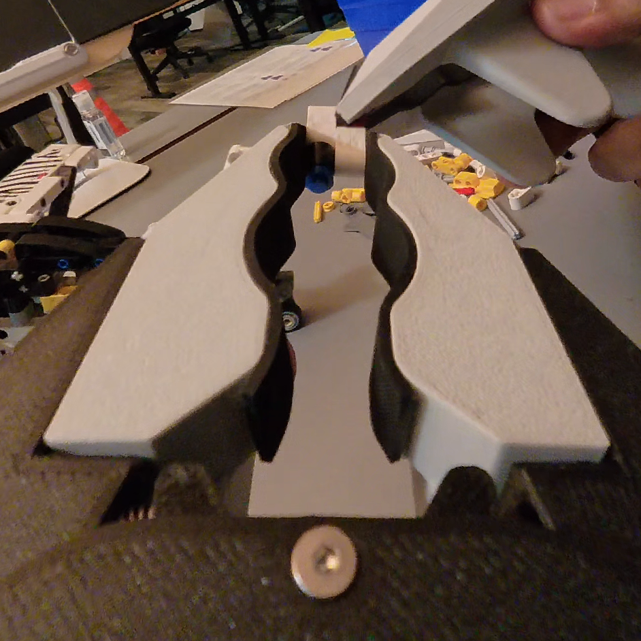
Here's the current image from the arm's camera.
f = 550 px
closer: the spot at x=561, y=44 or the spot at x=113, y=564: spot at x=113, y=564
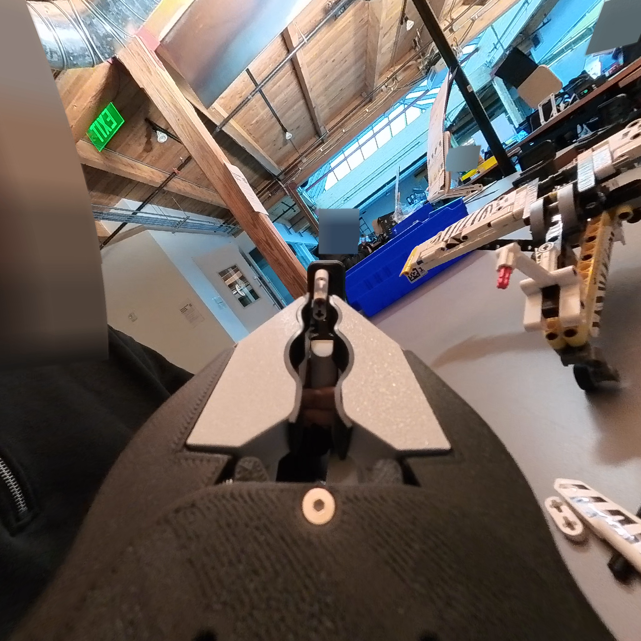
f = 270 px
closer: the spot at x=203, y=73 or the spot at x=432, y=113: spot at x=432, y=113
